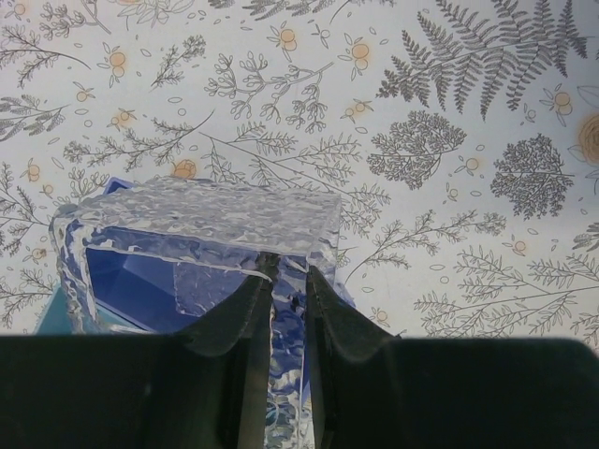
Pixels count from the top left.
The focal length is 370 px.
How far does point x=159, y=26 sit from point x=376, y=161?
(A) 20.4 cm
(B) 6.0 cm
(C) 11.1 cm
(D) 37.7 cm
(A) 20.4 cm
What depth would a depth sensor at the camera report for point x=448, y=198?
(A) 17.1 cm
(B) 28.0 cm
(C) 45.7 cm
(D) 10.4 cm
(B) 28.0 cm
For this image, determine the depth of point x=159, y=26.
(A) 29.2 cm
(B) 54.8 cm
(A) 29.2 cm
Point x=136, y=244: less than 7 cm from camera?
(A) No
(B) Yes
(A) No
